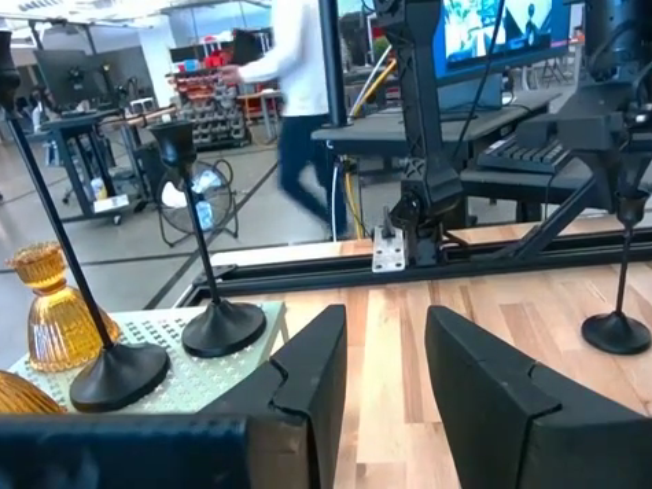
- Starting from the current fingertip position, how should the arm move in the gripper frame to reach the black holder at pixel (x=125, y=374)?
- Left: 16.5 cm, down: 13.4 cm and forward: 16.2 cm.
